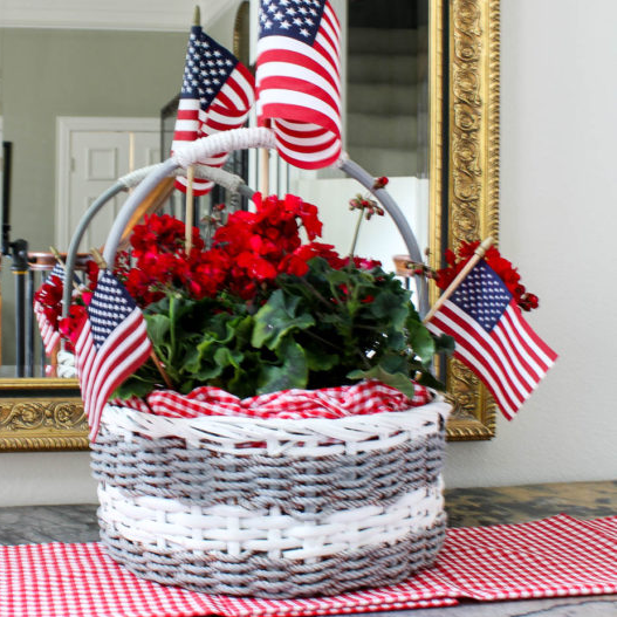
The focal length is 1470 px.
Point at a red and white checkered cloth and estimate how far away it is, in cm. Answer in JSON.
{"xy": [283, 402], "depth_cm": 151.6}
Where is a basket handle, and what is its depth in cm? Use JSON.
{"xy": [237, 144], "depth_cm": 163.9}
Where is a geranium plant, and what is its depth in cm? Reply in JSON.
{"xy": [269, 310], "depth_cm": 152.9}
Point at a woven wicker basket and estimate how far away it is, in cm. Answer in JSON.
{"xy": [268, 482], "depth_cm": 150.8}
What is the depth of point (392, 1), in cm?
205.1
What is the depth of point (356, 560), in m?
1.56
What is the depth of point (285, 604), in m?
1.53
